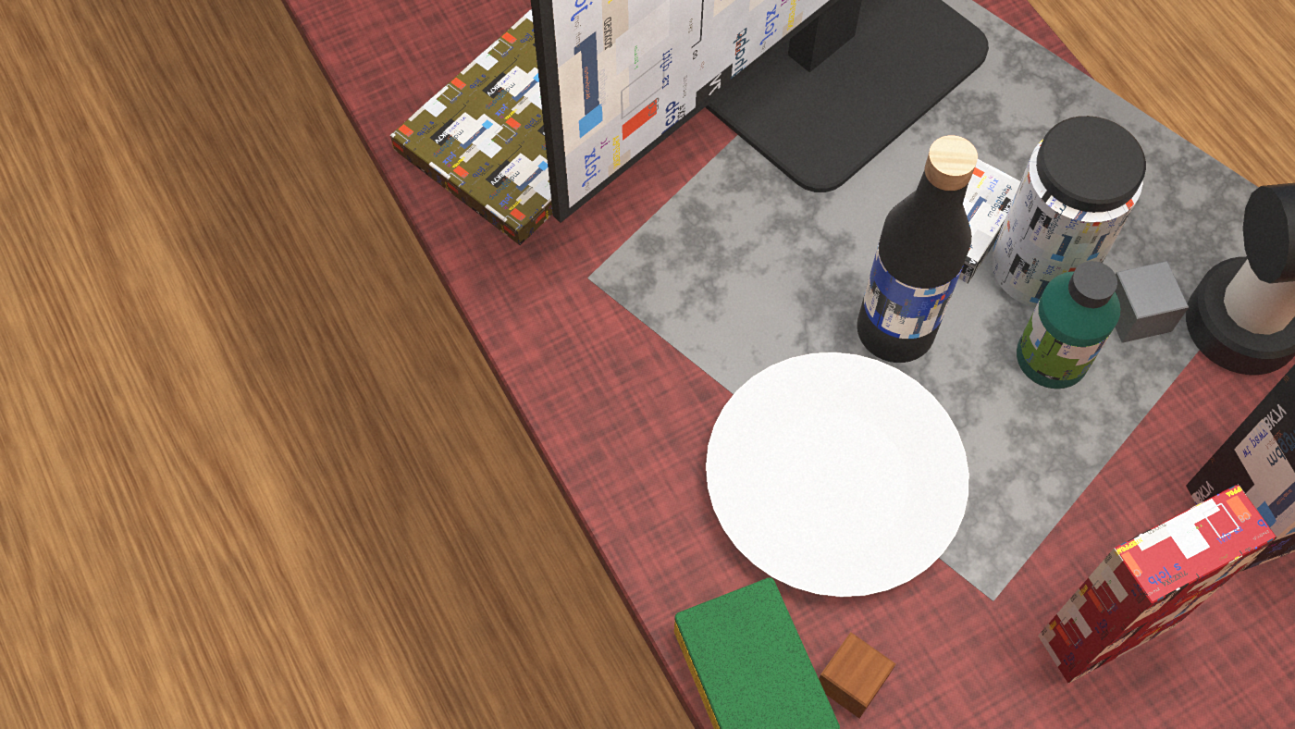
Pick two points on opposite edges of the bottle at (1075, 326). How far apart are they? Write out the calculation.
Real span ≈ 5.3 cm
Edge pixels: (1037, 303), (1103, 343)
Span in pixels = sqrt((1103 - 1037)^2 + (343 - 303)^2) = 77 px
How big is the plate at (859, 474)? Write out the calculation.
Real span ≈ 18.5 cm
Edge pixels: (707, 474), (968, 474)
Span in pixels = 968 - 707 = 261 px
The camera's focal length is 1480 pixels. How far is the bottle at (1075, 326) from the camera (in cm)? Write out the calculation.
Depth = focal length * real span / span in pixels = 1480 * 5.3 / 77 = 101.9 cm
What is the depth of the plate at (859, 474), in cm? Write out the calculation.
Depth = focal length * real span / span in pixels = 1480 * 18.5 / 261 = 104.9 cm
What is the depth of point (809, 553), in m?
1.038
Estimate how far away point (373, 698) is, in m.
1.682
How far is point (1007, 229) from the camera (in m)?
1.093
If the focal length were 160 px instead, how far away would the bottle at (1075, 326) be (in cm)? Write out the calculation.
Depth = focal length * real span / span in pixels = 160 * 5.3 / 77 = 11.0 cm
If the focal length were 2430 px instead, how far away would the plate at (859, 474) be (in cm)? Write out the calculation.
Depth = focal length * real span / span in pixels = 2430 * 18.5 / 261 = 172.2 cm
